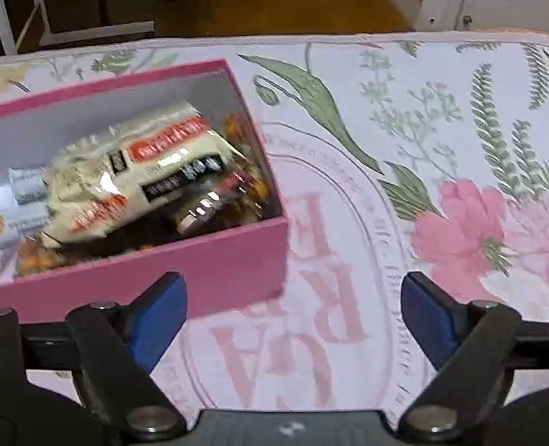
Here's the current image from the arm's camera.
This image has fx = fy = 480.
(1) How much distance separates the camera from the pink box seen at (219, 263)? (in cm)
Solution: 34 centimetres
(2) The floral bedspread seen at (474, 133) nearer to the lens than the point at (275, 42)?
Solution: yes
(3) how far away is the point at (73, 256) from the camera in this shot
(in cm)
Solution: 38 centimetres
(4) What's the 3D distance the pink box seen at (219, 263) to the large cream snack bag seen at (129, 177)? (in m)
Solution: 0.09 metres
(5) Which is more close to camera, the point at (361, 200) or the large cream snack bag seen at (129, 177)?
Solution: the large cream snack bag seen at (129, 177)
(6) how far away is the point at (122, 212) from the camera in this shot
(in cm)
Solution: 35 centimetres
